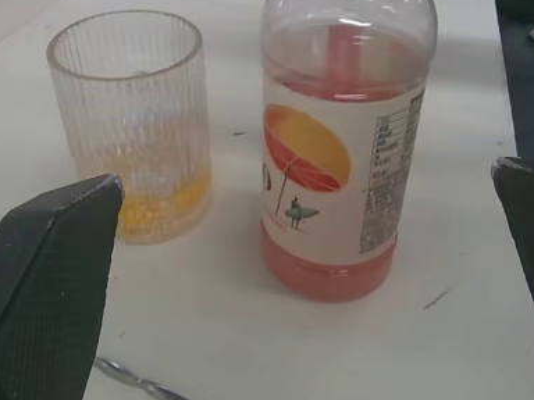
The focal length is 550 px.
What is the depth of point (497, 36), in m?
0.432
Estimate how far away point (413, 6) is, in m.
0.179
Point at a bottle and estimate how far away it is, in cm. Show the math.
Location: (349, 22)
Opposite edges: (263, 51), (433, 51)
Apparent size = 433 − 263 = 170 px
Physical size ≈ 5.7 cm
Distance = focal length × physical size ÷ apparent size = 550 × 5.7 ÷ 170 = 18.4 cm
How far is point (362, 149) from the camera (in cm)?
19.2
